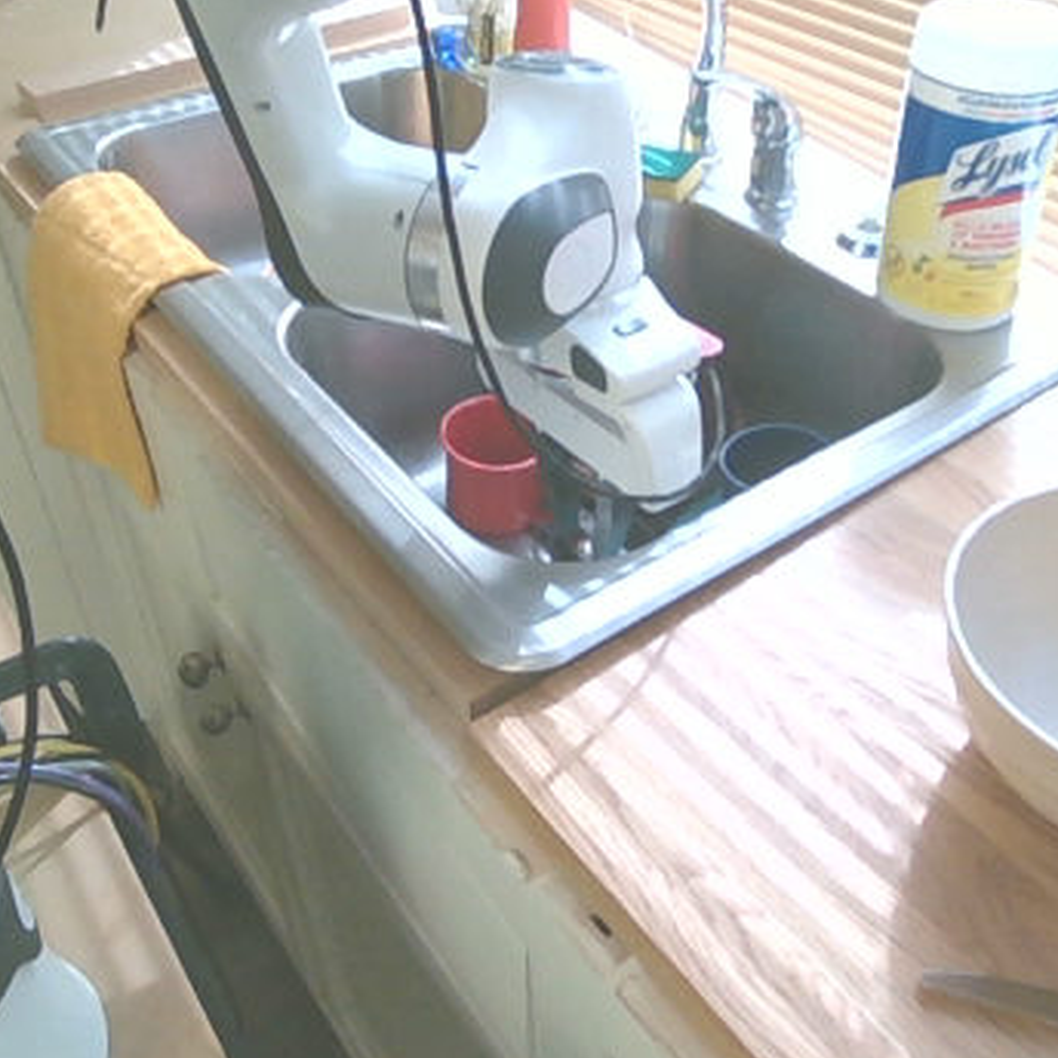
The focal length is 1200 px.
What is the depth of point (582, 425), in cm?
75.4
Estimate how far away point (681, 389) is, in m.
0.700
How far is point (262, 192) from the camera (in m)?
0.618
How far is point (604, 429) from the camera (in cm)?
73.2
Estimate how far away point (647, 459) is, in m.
0.696
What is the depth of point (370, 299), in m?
0.628
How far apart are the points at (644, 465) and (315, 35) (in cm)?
29.6
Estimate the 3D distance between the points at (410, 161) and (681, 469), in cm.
23.9
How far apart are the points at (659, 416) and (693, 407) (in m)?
0.025
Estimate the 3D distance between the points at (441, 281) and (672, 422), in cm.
17.4
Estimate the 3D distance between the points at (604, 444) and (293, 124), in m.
0.270
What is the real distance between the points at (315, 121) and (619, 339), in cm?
20.5
